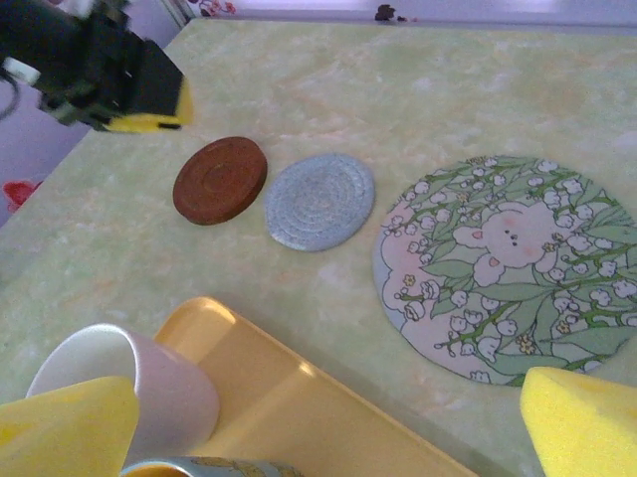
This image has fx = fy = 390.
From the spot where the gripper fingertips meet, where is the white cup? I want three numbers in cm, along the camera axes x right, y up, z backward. -9.0, -5.7, -14.0
